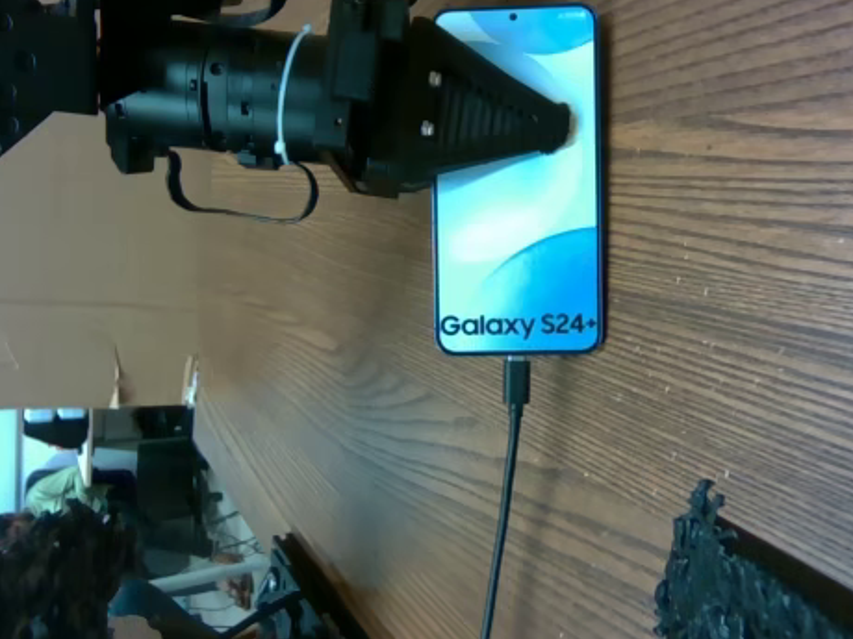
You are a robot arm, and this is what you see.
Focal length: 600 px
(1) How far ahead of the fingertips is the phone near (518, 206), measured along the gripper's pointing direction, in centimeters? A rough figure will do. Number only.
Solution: 20
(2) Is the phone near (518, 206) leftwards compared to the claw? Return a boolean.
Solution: false
